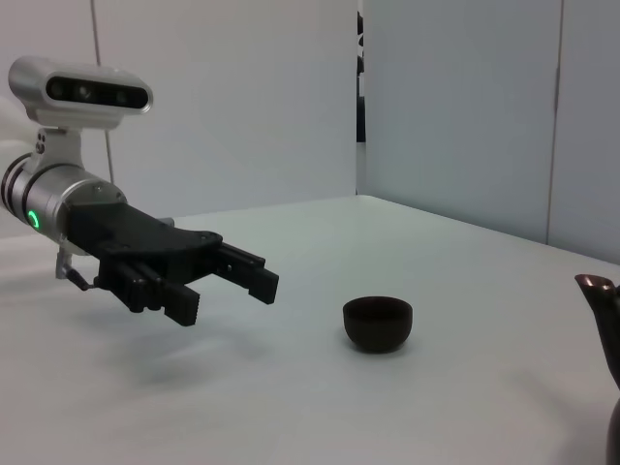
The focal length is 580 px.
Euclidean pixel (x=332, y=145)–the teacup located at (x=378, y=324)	586 millimeters
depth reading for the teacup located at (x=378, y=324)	409 millimeters
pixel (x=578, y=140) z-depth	636 millimeters
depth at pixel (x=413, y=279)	583 millimeters
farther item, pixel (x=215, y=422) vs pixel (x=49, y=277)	Pixel (x=49, y=277)
